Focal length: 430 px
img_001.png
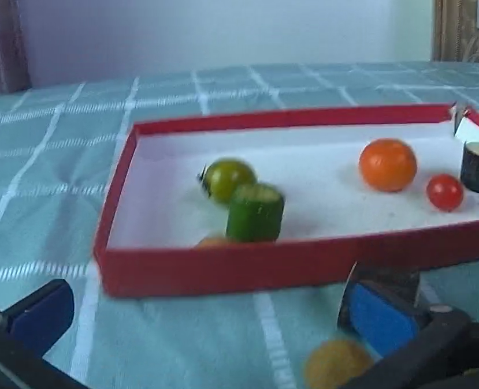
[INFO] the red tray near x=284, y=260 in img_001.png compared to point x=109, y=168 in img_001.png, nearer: The red tray near x=284, y=260 in img_001.png.
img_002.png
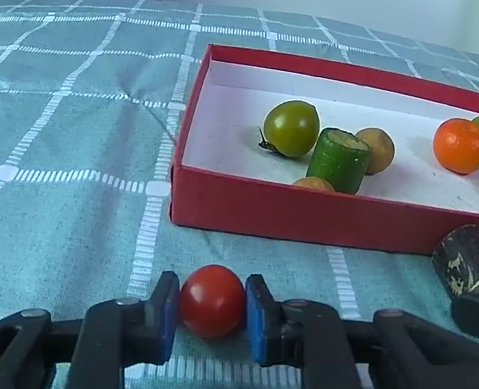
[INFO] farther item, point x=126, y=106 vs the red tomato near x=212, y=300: Point x=126, y=106.
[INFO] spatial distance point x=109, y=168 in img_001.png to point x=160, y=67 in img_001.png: 94.1 centimetres.
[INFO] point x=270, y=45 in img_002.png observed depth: 47.3 centimetres.
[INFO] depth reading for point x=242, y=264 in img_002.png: 19.6 centimetres.
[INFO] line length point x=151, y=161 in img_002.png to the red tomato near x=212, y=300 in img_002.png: 13.0 centimetres.
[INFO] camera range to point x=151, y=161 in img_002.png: 25.0 centimetres.
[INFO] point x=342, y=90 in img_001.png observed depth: 55.3 centimetres.
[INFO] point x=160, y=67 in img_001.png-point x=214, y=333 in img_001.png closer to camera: Point x=214, y=333 in img_001.png.
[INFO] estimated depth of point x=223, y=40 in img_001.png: 117.3 centimetres.
